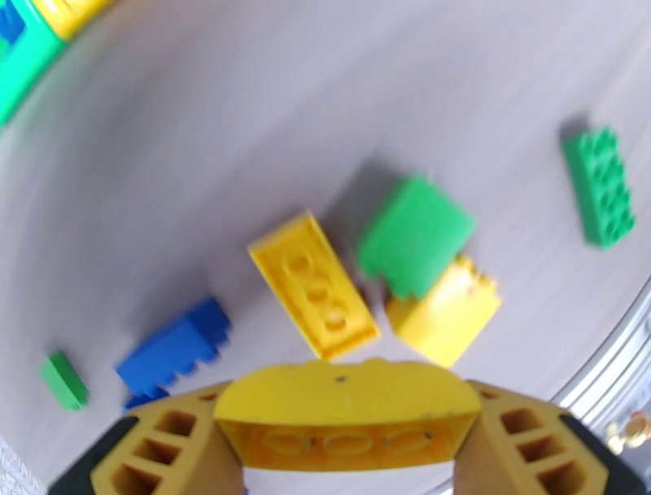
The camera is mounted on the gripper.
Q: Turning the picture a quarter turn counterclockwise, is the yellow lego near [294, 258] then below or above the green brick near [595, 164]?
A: Below.
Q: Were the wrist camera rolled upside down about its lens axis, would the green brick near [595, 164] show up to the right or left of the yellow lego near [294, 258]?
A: Left.
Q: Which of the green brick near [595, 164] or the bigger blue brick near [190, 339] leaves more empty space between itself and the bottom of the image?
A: The green brick.
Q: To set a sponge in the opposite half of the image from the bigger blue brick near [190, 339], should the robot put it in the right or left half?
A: Right.
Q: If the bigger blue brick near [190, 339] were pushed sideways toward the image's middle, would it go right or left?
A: Right.
